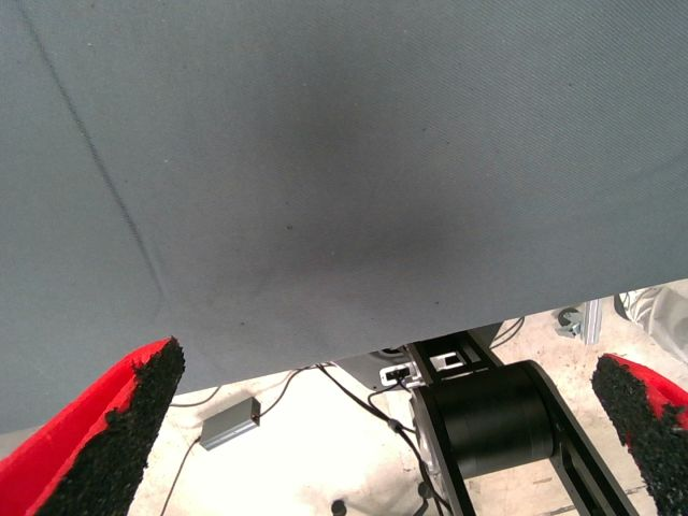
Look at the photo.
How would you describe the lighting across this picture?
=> The lighting is uneven, with the pale floor appearing very bright while the grey surface is considerably darker.
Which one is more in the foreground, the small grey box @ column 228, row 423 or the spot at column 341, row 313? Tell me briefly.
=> The closer one is the spot at column 341, row 313.
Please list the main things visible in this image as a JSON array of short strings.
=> ["grey fabric-like surface", "red and black gripper fingers", "black frame with a cylinder", "small grey box", "cables", "pale floor", "translucent plastic-like material"]
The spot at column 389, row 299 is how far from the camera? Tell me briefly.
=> It's roughly 230 mm from the lens.
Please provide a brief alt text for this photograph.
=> Gripper view over a grey surface
